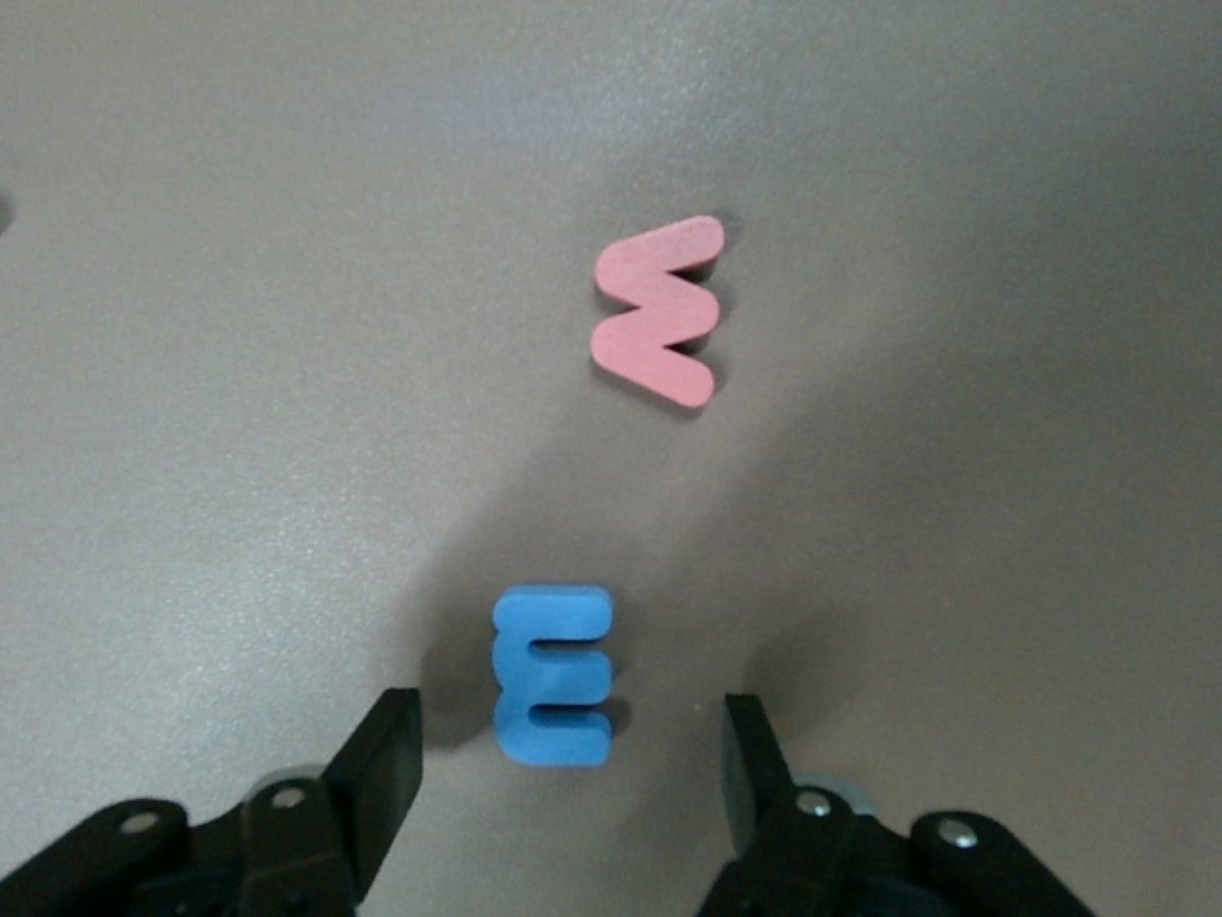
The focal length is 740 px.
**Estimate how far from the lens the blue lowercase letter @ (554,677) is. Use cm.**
Seen from the camera, the blue lowercase letter @ (554,677) lies at a depth of 15.1 cm.

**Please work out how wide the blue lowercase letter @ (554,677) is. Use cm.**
Measured across, the blue lowercase letter @ (554,677) comes to 2.4 cm.

